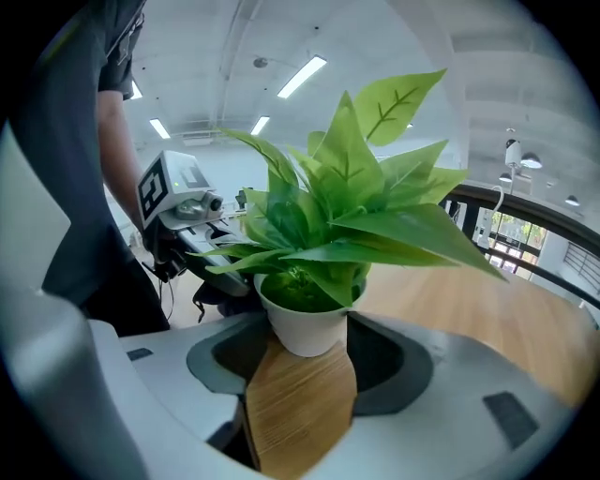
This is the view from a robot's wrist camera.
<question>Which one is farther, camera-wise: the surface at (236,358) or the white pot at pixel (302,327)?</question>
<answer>the white pot at pixel (302,327)</answer>
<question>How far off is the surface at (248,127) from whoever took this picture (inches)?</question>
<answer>143.1 inches</answer>
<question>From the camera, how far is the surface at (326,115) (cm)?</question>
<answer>358.4 centimetres</answer>
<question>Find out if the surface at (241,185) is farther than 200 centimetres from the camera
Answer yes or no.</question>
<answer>yes</answer>
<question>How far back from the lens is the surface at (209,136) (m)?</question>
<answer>3.255 metres</answer>
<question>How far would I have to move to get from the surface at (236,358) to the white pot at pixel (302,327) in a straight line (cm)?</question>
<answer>6.1 centimetres</answer>
